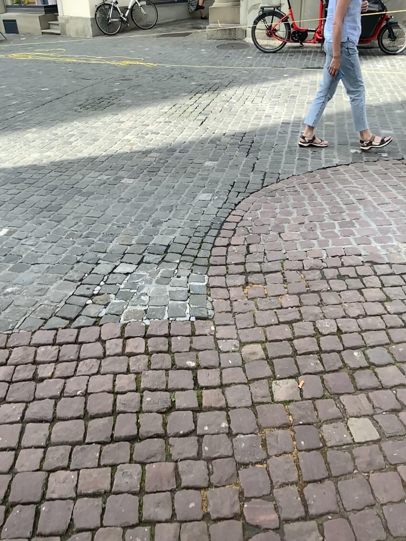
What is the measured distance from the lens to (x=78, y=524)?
1.47 metres

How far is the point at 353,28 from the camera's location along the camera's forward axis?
12.3ft

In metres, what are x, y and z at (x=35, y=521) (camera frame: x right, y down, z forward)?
(-0.51, 0.77, 1.48)

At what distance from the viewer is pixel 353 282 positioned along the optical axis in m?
2.48

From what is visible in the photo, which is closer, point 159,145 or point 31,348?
point 31,348

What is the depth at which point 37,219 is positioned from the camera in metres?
3.25

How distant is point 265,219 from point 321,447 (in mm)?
1760

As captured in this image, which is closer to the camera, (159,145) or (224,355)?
(224,355)

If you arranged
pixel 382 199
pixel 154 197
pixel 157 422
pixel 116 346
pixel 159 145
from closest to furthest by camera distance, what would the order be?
pixel 157 422
pixel 116 346
pixel 382 199
pixel 154 197
pixel 159 145

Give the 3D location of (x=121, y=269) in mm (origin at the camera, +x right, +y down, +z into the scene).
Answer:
(-461, -5, 2698)

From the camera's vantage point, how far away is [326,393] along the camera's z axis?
187 centimetres

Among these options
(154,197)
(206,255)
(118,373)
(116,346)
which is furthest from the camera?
(154,197)

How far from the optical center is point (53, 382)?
199 centimetres

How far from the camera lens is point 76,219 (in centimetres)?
324

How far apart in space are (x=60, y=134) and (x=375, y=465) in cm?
443

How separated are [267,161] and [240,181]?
0.48 m

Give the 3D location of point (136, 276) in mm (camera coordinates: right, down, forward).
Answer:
(-363, 32, 2633)

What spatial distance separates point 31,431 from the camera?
177cm

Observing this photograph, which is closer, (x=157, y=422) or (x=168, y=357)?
(x=157, y=422)

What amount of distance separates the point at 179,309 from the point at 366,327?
874 mm

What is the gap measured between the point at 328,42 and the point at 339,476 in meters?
3.55

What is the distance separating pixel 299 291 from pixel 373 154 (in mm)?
2197

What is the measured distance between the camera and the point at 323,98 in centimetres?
417
